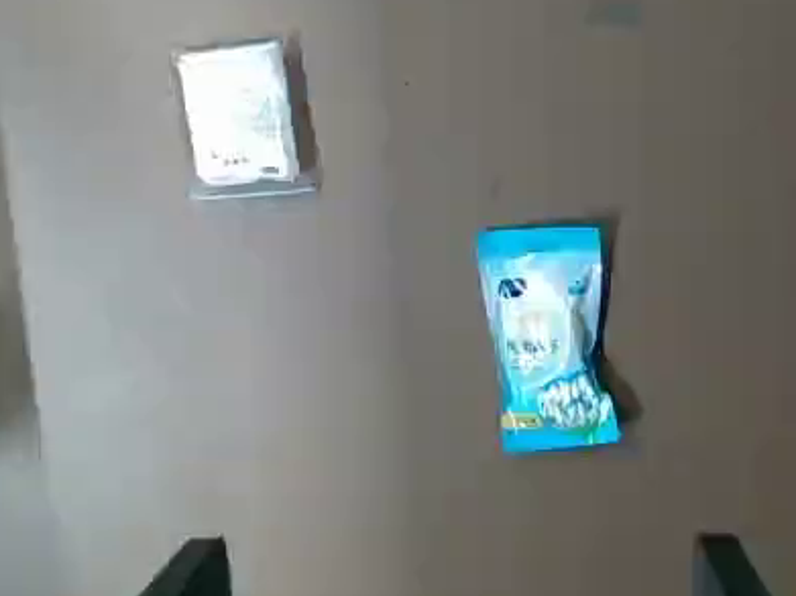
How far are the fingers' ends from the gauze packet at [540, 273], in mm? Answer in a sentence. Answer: The separation between the fingertips and the gauze packet at [540, 273] measures 443 mm.
